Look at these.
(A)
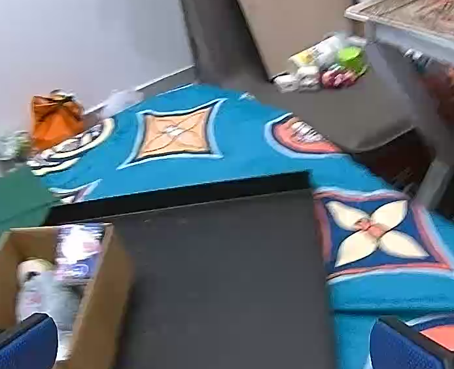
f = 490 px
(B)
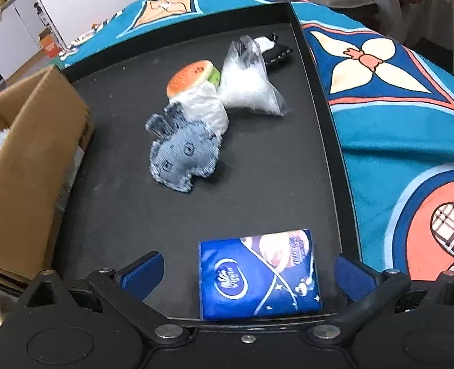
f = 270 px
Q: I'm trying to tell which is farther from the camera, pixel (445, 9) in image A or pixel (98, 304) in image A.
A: pixel (445, 9) in image A
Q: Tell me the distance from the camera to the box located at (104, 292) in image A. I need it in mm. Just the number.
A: 485
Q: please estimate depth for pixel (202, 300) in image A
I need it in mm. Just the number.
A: 549
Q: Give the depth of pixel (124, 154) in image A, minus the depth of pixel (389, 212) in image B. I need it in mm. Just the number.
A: 684
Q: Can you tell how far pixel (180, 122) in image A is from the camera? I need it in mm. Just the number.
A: 895
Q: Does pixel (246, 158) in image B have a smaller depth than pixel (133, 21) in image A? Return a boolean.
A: true
